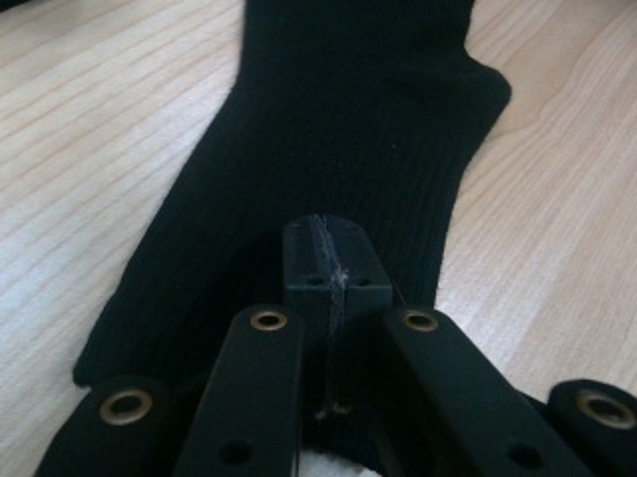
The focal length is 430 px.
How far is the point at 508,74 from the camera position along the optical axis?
172 millimetres

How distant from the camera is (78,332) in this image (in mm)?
93

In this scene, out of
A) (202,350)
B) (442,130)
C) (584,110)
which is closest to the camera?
(202,350)

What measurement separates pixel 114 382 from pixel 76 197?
0.214 ft

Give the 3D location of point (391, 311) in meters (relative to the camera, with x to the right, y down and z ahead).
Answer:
(0.012, 0.012, 0.075)

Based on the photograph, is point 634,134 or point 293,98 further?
point 634,134

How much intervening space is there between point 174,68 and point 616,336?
0.156 meters

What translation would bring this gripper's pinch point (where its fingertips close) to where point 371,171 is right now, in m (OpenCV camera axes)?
(0.015, -0.025, 0.002)

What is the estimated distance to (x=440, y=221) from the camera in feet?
0.422

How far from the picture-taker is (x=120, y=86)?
120mm

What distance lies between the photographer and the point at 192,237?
94 mm

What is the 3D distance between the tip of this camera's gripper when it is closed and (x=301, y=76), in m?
0.057

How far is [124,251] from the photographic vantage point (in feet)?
0.336

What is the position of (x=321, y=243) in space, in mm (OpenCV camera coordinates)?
(0, 1, 89)

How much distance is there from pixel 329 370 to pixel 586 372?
0.091 metres

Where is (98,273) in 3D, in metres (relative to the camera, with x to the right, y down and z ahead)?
(-0.053, 0.008, 0.099)

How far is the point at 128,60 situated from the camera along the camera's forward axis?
12.4cm

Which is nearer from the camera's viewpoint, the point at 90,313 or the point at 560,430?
the point at 560,430

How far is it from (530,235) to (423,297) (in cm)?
5.8

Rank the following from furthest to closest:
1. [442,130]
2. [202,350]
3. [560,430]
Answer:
[442,130], [202,350], [560,430]

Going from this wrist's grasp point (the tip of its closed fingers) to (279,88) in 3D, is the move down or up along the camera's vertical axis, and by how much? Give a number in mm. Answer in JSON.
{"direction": "up", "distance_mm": 51}

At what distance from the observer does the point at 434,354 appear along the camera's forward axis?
0.210ft

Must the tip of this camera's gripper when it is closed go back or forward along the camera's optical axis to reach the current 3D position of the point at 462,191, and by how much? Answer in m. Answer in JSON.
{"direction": "forward", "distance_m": 0.028}

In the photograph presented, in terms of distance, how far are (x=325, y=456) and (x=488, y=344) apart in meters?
0.060

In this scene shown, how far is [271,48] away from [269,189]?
0.055 metres

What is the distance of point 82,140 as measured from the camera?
11.0 centimetres

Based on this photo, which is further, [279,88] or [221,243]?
[279,88]
